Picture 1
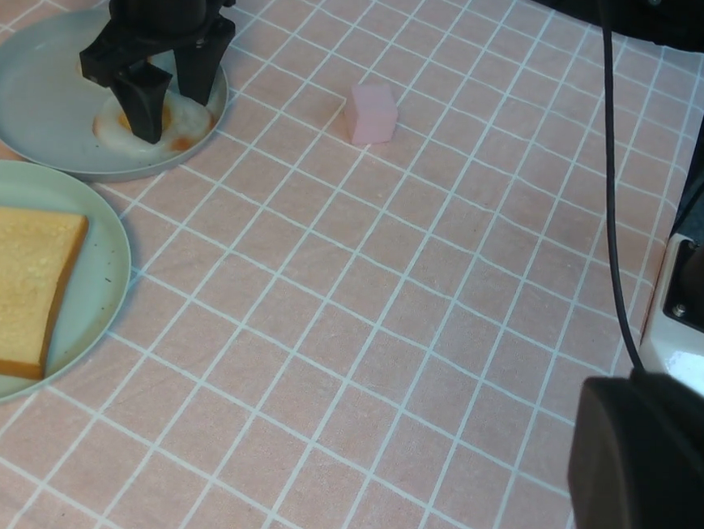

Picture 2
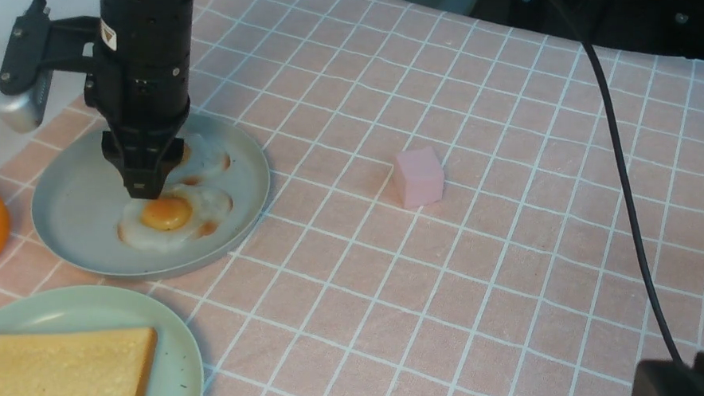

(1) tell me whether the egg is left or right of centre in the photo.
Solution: Left.
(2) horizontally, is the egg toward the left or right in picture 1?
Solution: Left.
